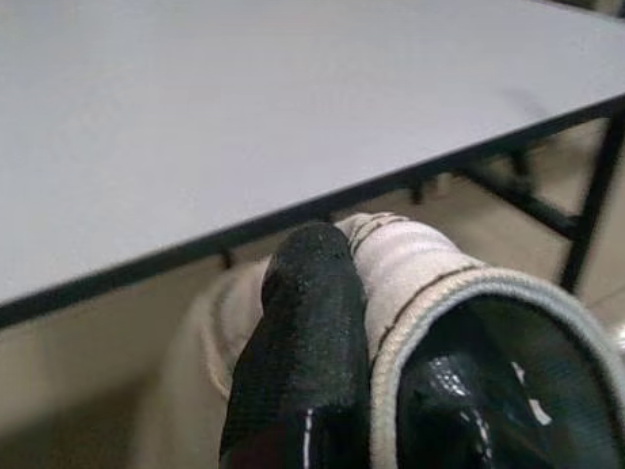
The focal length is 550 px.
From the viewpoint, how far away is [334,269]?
7.5 cm

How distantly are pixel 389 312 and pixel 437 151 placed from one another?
0.327 m

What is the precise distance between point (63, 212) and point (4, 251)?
0.041 meters

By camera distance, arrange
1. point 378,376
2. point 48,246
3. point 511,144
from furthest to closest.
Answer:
point 511,144, point 48,246, point 378,376

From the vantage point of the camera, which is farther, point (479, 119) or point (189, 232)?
point (479, 119)

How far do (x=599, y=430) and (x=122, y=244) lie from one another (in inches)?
10.64

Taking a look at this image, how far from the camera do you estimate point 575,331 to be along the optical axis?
2.61 inches

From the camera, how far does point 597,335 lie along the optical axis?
2.61 inches

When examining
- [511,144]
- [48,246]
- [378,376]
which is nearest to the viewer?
[378,376]

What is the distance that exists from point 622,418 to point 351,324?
3.4cm

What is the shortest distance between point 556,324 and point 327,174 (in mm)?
291

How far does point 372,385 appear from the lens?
61 mm

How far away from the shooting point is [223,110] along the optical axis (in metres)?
0.436

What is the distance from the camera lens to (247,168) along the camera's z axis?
36.2cm

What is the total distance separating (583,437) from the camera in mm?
68

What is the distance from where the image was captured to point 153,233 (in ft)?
1.004

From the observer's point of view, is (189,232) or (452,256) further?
(189,232)

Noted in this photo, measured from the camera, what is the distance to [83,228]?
31.2 centimetres

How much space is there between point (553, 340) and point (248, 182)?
0.292 meters

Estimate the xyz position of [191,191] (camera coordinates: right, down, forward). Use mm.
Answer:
(-74, -26, 340)

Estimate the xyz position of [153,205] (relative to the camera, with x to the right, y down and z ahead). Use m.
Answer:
(-0.094, -0.017, 0.329)

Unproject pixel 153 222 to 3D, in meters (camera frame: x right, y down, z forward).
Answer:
(-0.090, -0.006, 0.314)
